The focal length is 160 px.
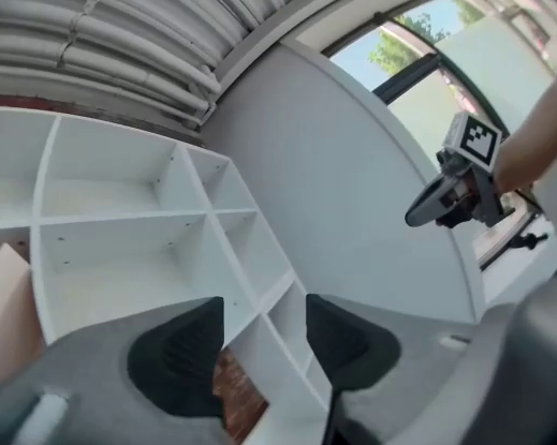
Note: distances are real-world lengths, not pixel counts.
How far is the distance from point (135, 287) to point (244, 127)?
3.881ft

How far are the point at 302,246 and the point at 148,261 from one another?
0.80m

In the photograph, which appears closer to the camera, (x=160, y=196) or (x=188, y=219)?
(x=188, y=219)

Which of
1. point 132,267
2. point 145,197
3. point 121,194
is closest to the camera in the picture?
point 132,267

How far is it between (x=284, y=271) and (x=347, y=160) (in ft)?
2.23

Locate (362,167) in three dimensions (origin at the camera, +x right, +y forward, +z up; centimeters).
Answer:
(45.6, 80.8, 29.5)

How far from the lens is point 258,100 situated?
1.02 meters

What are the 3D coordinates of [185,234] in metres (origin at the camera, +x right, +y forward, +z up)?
(-0.309, 0.487, -0.040)

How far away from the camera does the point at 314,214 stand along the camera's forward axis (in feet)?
3.09

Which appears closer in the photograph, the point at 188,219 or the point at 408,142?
the point at 188,219

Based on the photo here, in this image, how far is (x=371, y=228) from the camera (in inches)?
32.16

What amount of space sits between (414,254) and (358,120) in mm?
793

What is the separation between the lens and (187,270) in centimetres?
51.0

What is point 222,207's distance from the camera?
78.5cm

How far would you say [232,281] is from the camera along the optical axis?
0.42 m

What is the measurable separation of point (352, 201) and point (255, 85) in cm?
111.5

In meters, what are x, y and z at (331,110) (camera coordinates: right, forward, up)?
(0.321, 0.834, 0.662)

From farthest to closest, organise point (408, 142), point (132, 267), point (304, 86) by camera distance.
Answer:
point (304, 86)
point (408, 142)
point (132, 267)

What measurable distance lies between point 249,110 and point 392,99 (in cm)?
109.2

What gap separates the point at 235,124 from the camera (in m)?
1.12

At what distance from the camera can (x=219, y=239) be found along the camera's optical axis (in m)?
0.44

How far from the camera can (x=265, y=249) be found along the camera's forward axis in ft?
2.31

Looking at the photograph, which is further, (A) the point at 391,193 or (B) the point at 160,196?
(A) the point at 391,193
